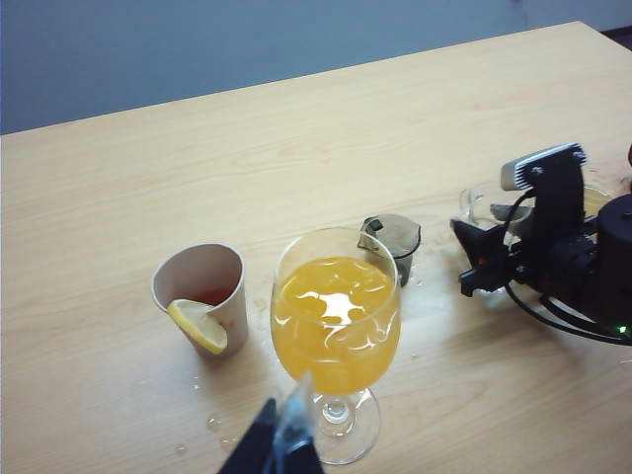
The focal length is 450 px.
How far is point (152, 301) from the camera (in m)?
0.47
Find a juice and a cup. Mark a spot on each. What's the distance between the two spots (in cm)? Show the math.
Juice: at (337, 305), depth ≈ 25.0 cm
Cup: at (204, 272), depth ≈ 41.1 cm
Difference across the image ≈ 11.7 cm
Depth difference = 41.1 - 25.0 = 16.1 cm
Straight-line distance = sqrt(difference across the image^2 + depth difference^2) = sqrt(11.7^2 + 16.1^2) = 19.9 cm
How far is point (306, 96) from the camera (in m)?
0.72
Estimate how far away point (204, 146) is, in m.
0.64
